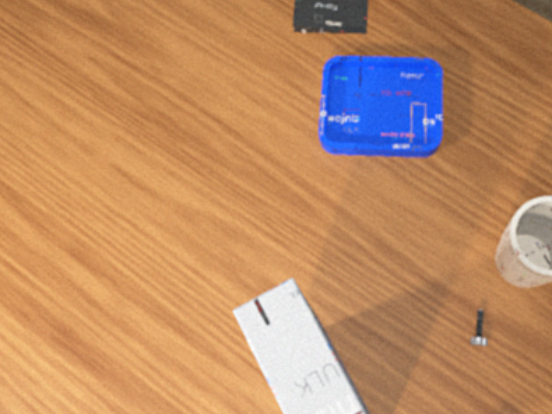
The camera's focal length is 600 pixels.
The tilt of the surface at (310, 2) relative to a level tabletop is 10°.
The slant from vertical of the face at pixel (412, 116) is 90°.
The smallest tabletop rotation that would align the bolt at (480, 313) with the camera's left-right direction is 81°.
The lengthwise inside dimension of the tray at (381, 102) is 0.084 m.
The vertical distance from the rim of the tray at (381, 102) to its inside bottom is 0.008 m.
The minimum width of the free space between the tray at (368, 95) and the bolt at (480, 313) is 0.122 m.
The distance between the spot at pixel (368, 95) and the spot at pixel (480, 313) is 0.188 m.
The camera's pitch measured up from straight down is 20°.
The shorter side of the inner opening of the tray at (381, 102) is 0.069 m.
